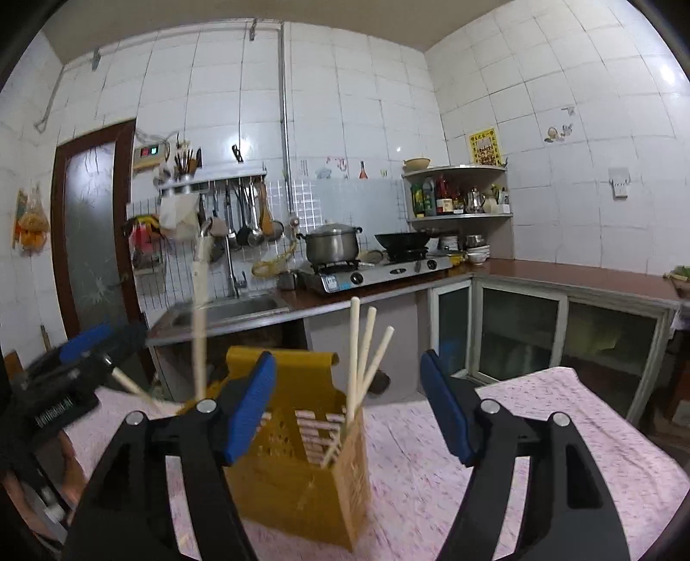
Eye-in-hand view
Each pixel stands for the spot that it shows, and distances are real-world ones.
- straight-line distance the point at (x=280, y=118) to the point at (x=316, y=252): 90.0 centimeters
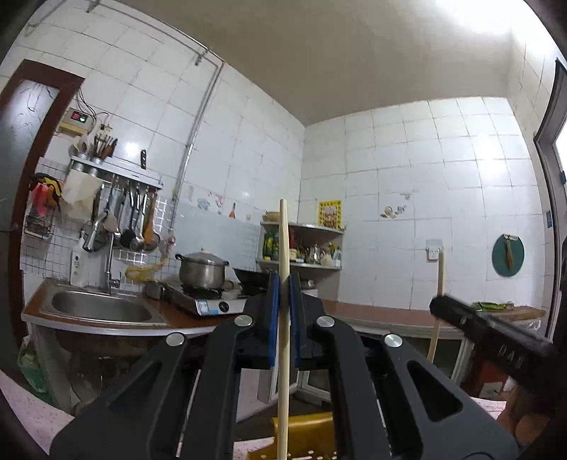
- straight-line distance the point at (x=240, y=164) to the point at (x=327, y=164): 97.3 centimeters
